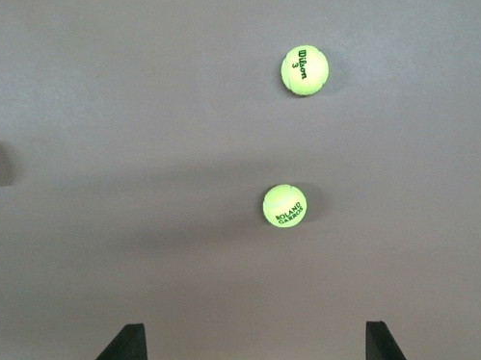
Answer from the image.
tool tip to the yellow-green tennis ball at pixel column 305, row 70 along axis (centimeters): 38.4
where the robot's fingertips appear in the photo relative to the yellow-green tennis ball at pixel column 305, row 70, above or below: below
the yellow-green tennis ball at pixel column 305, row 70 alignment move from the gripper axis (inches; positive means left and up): [-1.9, 7.4]
